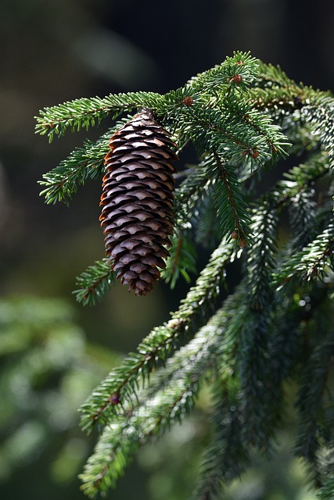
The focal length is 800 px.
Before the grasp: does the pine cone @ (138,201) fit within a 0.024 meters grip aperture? nope
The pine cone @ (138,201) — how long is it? 0.123 meters
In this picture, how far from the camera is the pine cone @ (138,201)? 0.530 meters
